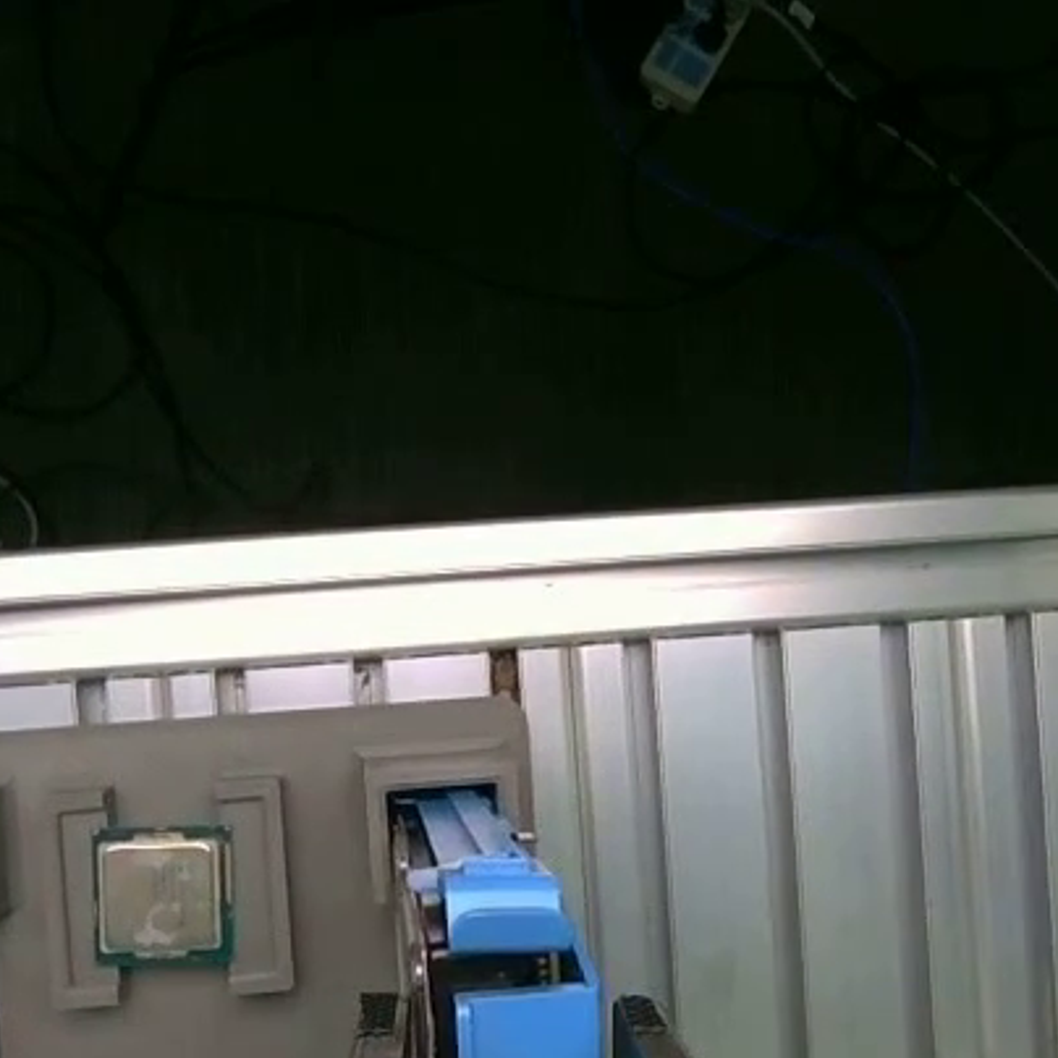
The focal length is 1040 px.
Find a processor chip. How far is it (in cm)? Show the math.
Location: (163, 902)
Opposite edges: (160, 828), (164, 962)
Span in pixels = √((164 − 160)² + (962 − 828)²) = 134 px
True span ≈ 3.6 cm
Depth = focal length × true span / span in pixels = 1040 × 3.6 / 134 = 27.9 cm
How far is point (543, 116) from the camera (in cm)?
113.2
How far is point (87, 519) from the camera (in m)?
1.109
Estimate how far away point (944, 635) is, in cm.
31.4
